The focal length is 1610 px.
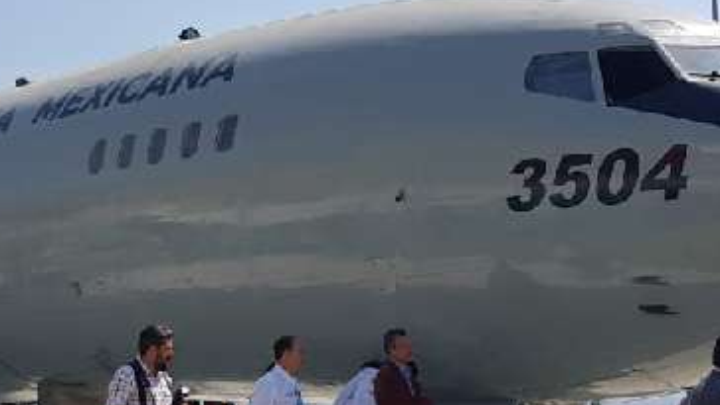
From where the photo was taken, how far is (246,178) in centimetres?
1331

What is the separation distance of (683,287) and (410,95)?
2.73m

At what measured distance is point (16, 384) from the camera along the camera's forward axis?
56.7 ft

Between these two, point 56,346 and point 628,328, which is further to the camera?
point 56,346

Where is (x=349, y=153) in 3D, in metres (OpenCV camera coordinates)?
(-0.09, -0.39, 12.64)

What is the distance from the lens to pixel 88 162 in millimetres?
15081

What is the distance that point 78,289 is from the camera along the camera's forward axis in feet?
48.9

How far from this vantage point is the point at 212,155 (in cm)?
1368

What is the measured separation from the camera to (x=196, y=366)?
47.0ft

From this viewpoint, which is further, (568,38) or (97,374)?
(97,374)

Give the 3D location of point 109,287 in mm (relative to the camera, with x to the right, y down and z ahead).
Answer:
(-2275, 773, 14538)

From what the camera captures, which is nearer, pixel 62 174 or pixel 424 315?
pixel 424 315

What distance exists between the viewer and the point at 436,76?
12.6 m

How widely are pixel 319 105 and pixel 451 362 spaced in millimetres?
2367

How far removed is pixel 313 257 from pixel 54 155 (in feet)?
12.9

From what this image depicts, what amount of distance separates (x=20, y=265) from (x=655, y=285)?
22.7 feet

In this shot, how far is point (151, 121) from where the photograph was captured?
1459 cm

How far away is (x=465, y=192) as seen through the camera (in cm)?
1197

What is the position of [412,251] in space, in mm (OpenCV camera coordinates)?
(394, 375, 12243)

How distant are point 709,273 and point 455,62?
2.79 m

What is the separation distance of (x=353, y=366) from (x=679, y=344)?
9.15ft
